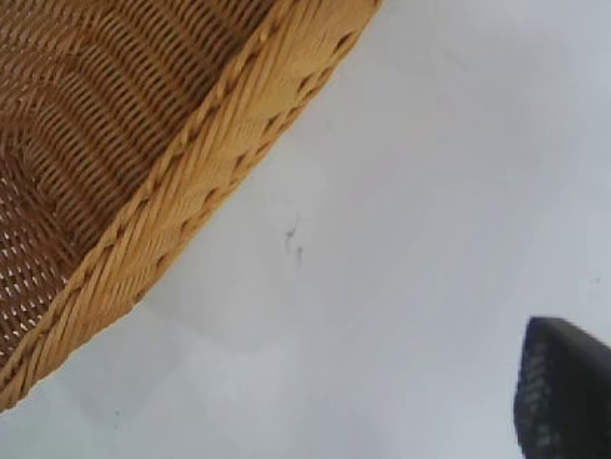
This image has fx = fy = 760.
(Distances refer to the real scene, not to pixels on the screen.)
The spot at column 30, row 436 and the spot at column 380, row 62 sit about 11.2 inches from each other.
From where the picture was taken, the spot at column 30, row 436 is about 16.5 inches away.
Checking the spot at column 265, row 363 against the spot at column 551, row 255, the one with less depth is the spot at column 551, row 255.
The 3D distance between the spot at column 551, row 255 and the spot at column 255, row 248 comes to 4.9 inches.
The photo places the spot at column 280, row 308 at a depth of 12.8 inches.
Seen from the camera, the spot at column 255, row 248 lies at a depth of 13.1 inches.
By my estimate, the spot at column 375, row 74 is 11.8 inches from the camera.
